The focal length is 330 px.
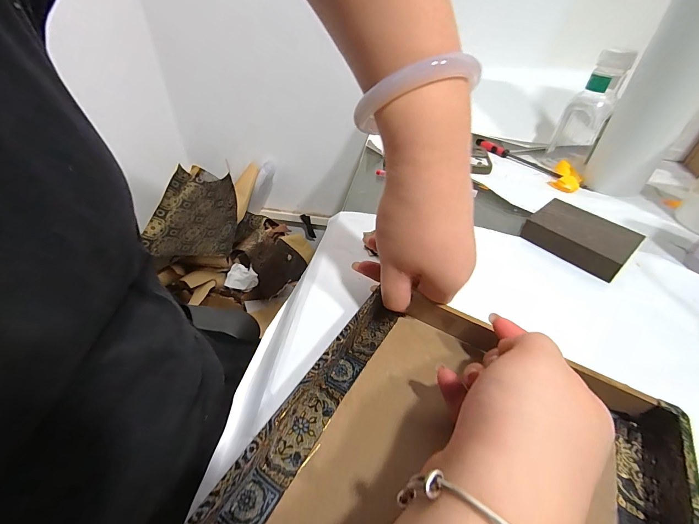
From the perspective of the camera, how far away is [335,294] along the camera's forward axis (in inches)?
11.84

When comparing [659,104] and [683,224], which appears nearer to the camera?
[683,224]

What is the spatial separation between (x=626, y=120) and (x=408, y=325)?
0.51 metres

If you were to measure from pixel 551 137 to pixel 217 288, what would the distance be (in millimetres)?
743

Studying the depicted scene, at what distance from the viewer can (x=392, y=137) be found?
201 millimetres

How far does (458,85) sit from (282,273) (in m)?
0.74

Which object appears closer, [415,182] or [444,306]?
[415,182]

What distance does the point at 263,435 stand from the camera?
0.601 feet

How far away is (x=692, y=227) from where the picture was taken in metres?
0.40

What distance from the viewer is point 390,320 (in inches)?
10.91

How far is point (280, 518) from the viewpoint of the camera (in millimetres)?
176

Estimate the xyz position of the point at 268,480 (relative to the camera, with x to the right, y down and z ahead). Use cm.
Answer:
(-4.6, 12.5, 18.8)

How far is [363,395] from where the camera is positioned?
0.23 metres

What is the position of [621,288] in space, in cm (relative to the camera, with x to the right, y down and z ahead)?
(27.1, 2.7, 32.7)

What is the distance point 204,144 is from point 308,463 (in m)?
0.95

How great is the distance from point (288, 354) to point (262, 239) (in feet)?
2.06

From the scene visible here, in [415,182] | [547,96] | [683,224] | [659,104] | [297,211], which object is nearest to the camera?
[415,182]

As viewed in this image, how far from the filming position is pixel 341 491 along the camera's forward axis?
0.607 ft

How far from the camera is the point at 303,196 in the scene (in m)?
0.97

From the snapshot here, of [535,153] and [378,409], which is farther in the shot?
[535,153]

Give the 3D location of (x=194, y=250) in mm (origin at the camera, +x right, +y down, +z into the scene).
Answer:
(-378, -27, 802)

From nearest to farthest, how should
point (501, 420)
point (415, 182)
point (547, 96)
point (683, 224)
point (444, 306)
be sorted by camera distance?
point (501, 420)
point (415, 182)
point (444, 306)
point (683, 224)
point (547, 96)

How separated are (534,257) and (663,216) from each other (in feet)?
0.68
